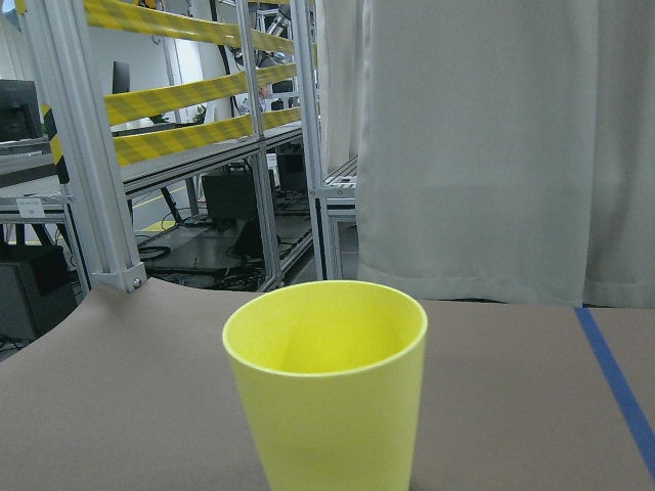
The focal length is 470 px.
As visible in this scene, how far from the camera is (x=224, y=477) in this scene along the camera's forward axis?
23.3 centimetres

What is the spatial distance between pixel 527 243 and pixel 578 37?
0.359 metres

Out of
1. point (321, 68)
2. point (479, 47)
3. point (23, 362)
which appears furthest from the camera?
point (321, 68)

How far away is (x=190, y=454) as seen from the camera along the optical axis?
0.250 metres

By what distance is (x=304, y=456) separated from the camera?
0.549 feet

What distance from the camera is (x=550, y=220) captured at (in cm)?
85.6

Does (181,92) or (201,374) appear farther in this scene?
(181,92)

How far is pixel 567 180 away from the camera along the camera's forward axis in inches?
32.12

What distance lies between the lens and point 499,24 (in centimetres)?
81.9

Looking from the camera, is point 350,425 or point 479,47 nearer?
point 350,425

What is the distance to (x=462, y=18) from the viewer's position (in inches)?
33.00

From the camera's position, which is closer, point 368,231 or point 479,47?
point 479,47

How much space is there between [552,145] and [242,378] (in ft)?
2.649

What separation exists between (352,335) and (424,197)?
0.755 meters

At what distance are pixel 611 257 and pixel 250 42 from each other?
1.763m

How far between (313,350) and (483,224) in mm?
776

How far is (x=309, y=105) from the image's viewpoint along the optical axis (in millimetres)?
948

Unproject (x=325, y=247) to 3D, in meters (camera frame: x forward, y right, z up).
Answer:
(1.042, -0.003, 0.001)

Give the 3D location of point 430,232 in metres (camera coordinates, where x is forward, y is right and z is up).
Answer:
(0.961, 0.208, 0.030)

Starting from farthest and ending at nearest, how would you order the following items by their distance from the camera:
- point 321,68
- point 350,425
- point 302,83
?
point 321,68, point 302,83, point 350,425

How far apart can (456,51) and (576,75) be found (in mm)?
206

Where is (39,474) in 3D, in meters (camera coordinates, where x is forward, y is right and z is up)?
(0.246, -0.150, -0.118)

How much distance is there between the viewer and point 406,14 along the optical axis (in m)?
0.847
